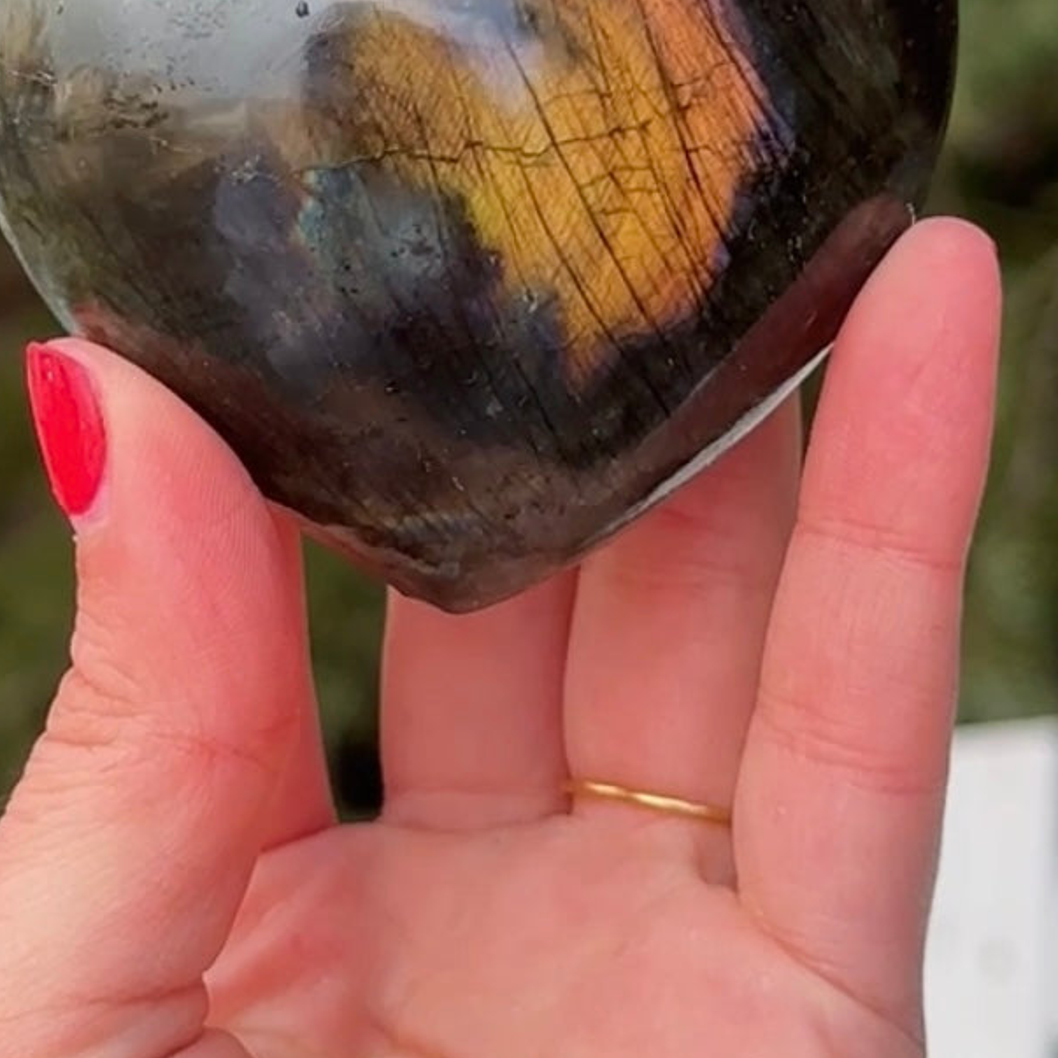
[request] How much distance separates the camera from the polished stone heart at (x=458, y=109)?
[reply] 26.9 cm.
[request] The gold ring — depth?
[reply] 32.6 cm.
